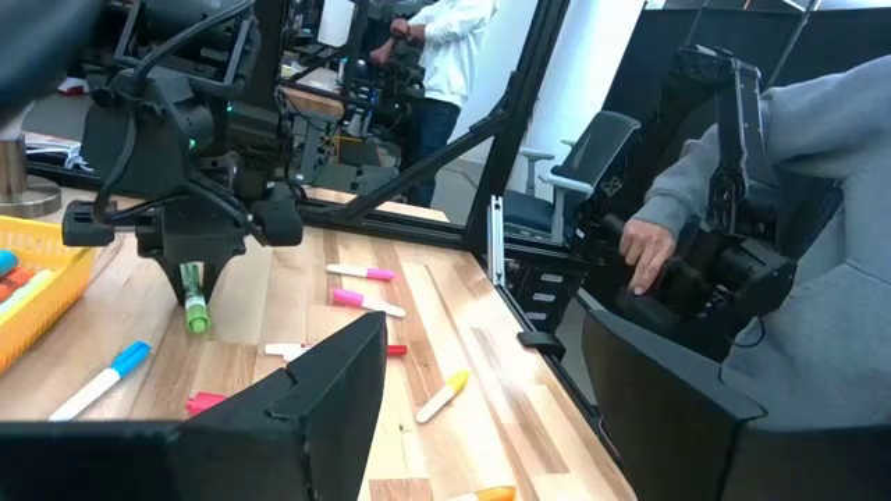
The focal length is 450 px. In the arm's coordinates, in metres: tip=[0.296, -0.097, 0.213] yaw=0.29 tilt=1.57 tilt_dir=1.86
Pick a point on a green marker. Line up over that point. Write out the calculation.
Green marker: at (196, 305)
Where the gripper would land: below the image
Error right in the image ≈ -0.207 m
Error up in the image ≈ 0.276 m
Image right, in the arm's axes = (cos(yaw), sin(yaw)) = (cos(0.29), sin(0.29)) = (0.958, 0.286)
Image up, in the arm's axes = (-sin(yaw), cos(yaw)) = (-0.286, 0.958)
Move = error right · image right + error up · image up = -0.207 · (0.958, 0.286) + 0.276 · (-0.286, 0.958) = (-0.277, 0.205) m
New position = tip + move = (0.296, -0.097) + (-0.277, 0.205) = (0.019, 0.108) m
Distance to move = √((-0.277)² + 0.205²) = 0.345 m
Lined up before moving (within 0.02 m)? 0.345 ≥ 0.02, so no
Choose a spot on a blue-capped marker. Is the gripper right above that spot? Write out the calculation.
Blue-capped marker: at (131, 356)
Where the gripper would land: below the image
Error right in the image ≈ -0.217 m
Error up in the image ≈ 0.200 m
Image right, in the arm's axes = (cos(yaw), sin(yaw)) = (cos(0.29), sin(0.29)) = (0.958, 0.286)
Image up, in the arm's axes = (-sin(yaw), cos(yaw)) = (-0.286, 0.958)
Move = error right · image right + error up · image up = -0.217 · (0.958, 0.286) + 0.200 · (-0.286, 0.958) = (-0.265, 0.130) m
New position = tip + move = (0.296, -0.097) + (-0.265, 0.130) = (0.031, 0.033) m
Distance to move = √((-0.265)² + 0.130²) = 0.295 m
Lined up (within 0.02 m)? 0.295 ≥ 0.02, so no
